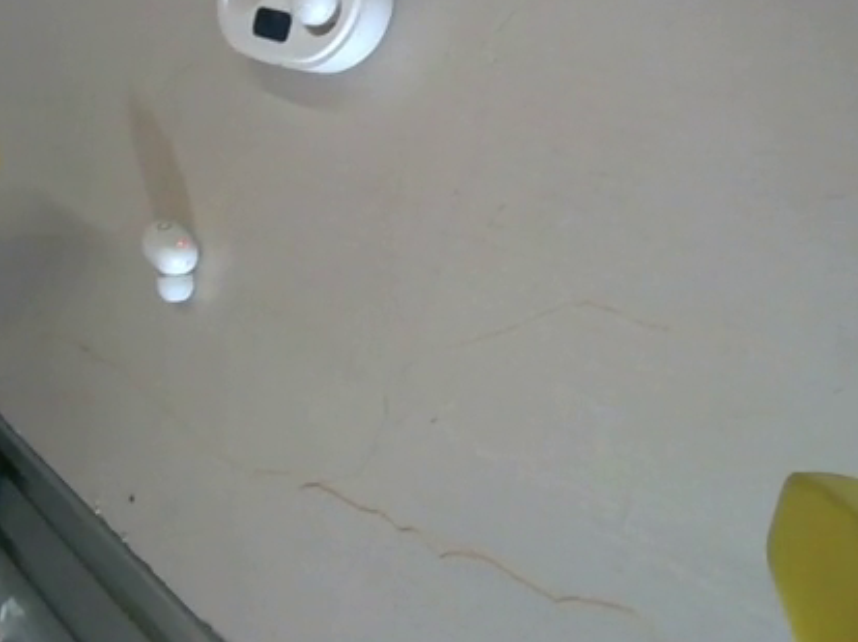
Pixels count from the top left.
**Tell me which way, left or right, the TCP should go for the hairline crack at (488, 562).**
Right.

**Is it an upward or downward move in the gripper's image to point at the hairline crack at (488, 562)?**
Down.

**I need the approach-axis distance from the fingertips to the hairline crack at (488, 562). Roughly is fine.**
7 centimeters.

